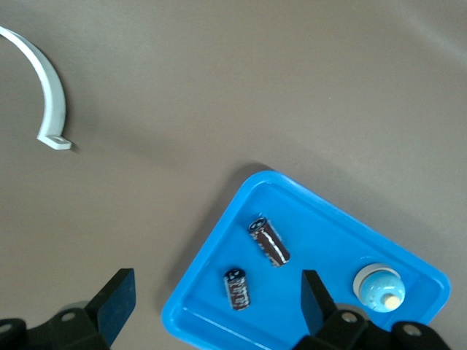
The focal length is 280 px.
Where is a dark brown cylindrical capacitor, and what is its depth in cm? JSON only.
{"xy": [261, 231], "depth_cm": 35.1}
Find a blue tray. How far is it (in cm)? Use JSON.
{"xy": [326, 242], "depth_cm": 38.9}
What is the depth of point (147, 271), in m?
0.389
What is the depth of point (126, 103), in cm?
33.7
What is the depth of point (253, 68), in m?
0.335
